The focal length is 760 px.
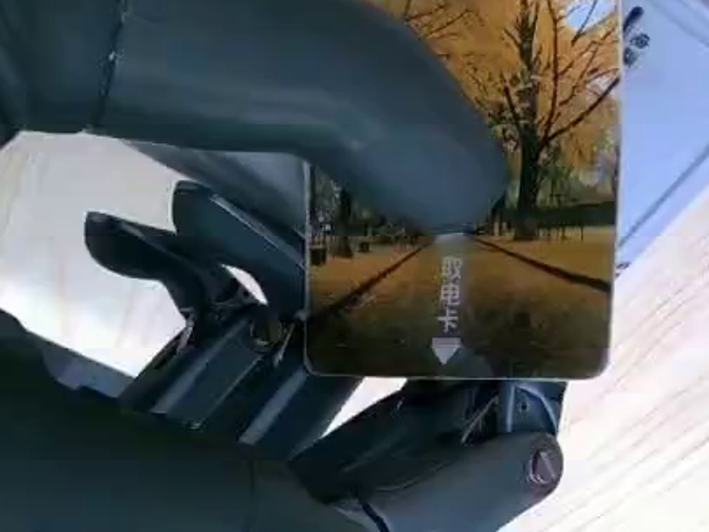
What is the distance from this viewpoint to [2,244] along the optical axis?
0.218 meters

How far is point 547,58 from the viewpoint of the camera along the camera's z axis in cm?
10.9

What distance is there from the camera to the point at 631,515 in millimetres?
249

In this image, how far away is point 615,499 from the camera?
9.60 inches

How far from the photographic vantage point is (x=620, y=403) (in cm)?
21.3

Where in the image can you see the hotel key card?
(555,153)

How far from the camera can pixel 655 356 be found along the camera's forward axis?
0.198 m

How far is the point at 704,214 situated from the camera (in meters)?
0.167

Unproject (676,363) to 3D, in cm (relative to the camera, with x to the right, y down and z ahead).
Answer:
(9.0, 2.7, 19.9)

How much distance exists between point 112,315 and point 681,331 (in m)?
0.160

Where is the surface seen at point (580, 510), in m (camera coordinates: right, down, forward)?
(0.078, 0.085, 0.251)

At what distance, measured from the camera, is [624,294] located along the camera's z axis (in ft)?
0.612
